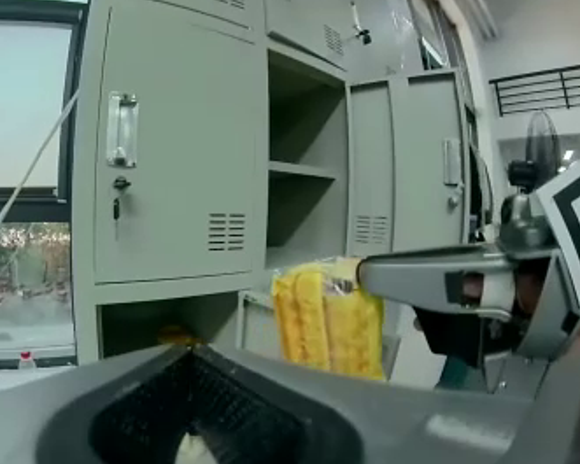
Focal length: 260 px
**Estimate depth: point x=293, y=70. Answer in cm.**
53.0 cm, roughly.

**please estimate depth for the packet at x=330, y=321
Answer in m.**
Roughly 0.219 m from the viewpoint.

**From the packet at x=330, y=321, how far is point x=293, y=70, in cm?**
51.7 cm or so.

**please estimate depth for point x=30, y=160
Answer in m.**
0.617 m from the camera.

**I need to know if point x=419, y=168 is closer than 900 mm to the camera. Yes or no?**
yes

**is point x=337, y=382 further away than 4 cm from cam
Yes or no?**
yes

